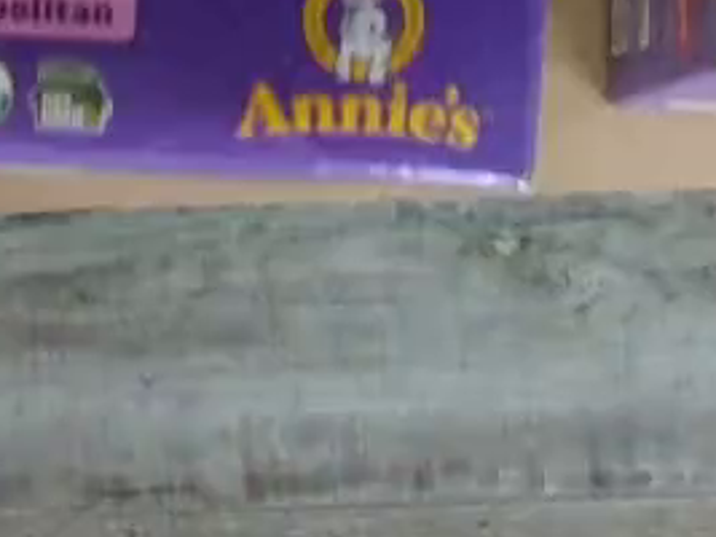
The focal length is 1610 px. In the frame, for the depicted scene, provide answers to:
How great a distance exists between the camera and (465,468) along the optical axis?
0.483 m

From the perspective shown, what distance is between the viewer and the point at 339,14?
0.207 meters

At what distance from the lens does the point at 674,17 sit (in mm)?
344

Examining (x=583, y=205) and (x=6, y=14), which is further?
(x=583, y=205)

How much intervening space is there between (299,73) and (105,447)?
0.291 m

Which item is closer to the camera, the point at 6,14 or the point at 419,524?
the point at 6,14

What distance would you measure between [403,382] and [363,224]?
0.158ft

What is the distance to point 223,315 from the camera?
48.1cm

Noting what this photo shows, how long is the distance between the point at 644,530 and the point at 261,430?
11.4cm

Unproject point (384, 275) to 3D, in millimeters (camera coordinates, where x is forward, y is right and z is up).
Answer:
(482, 8, -2)

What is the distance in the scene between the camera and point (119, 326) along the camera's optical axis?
480 mm

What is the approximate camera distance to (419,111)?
20.9cm

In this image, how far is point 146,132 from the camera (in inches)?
8.14

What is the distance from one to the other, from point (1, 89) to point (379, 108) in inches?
1.93

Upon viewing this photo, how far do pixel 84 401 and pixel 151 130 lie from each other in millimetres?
284

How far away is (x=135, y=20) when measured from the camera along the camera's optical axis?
0.673 ft

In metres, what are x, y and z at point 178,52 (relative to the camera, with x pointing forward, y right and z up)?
(0.206, -0.023, 0.028)

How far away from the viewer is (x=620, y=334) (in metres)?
0.484

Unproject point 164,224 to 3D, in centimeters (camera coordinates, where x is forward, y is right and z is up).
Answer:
(48.0, -5.8, 1.3)

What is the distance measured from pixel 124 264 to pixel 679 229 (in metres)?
0.164
